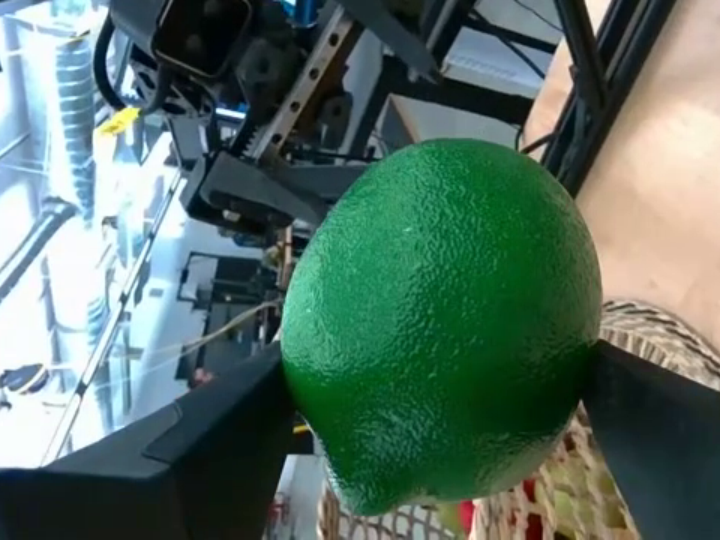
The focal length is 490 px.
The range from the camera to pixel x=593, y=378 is 9.8 cm.
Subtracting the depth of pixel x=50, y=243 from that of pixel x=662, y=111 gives -403.0 cm.
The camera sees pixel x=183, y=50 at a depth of 24.1 cm.
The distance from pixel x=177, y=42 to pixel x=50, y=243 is 494.8 cm.
